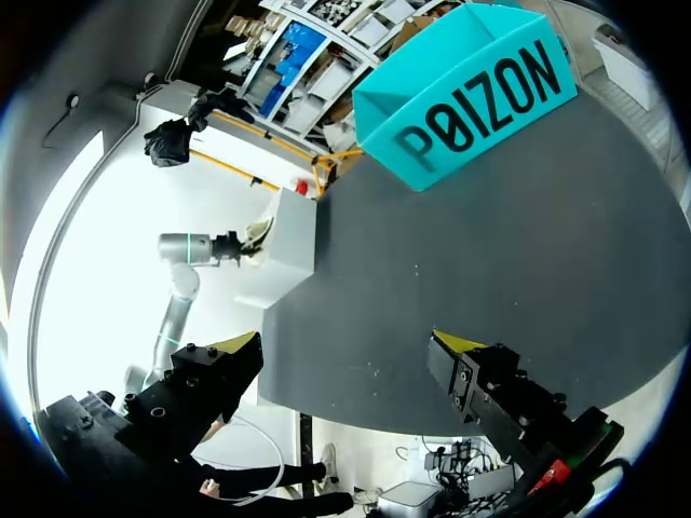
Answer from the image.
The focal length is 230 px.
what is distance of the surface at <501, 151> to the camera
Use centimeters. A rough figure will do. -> 28 centimeters.
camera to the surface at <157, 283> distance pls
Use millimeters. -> 1267 millimeters.
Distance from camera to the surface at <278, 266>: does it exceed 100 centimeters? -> No.
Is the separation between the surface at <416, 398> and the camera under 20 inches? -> Yes.
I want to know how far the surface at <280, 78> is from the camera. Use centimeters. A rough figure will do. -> 194 centimeters.
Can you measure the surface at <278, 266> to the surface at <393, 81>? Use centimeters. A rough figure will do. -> 57 centimeters.
